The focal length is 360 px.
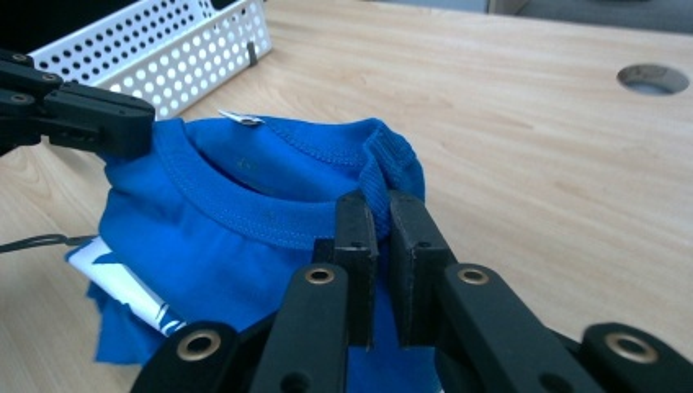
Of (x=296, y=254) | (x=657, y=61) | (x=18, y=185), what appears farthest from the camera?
(x=18, y=185)

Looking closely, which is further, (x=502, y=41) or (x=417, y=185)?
(x=502, y=41)

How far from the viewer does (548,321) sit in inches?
7.54

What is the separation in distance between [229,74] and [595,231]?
0.401 metres

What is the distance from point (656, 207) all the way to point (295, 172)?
23.8cm

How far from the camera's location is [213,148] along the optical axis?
149mm

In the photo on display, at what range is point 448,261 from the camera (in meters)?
0.073

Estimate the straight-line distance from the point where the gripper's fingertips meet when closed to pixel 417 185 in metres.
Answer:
0.017

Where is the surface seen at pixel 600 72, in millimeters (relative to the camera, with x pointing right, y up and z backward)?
(232, 112, -321)

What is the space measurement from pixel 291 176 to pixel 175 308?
63 millimetres

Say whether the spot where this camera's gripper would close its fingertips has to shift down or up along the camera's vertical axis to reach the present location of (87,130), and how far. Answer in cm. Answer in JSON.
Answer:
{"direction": "up", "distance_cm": 3.6}

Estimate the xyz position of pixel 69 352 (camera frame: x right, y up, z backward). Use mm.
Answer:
(-181, -103, -231)

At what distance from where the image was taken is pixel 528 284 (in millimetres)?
207

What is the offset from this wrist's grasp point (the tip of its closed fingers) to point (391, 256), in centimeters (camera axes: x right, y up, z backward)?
(0.3, -0.9, 2.3)

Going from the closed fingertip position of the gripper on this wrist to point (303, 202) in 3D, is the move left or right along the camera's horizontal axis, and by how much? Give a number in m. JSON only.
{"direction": "left", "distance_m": 0.024}

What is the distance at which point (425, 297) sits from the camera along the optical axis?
0.246 ft

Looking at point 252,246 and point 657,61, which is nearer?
point 252,246

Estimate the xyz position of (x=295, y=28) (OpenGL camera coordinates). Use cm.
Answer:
(-7.2, 23.7, -50.2)

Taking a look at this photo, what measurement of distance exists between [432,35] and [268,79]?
0.201 m

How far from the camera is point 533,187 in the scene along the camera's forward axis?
25.1 cm

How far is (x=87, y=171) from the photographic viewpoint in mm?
364

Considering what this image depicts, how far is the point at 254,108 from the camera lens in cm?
38.4

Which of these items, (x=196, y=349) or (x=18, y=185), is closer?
(x=196, y=349)

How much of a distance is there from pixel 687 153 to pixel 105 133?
35.9cm

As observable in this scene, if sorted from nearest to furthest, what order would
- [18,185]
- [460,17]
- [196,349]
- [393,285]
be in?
1. [196,349]
2. [393,285]
3. [18,185]
4. [460,17]

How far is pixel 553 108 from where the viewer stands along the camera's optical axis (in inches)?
11.85

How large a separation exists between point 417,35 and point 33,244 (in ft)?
1.456
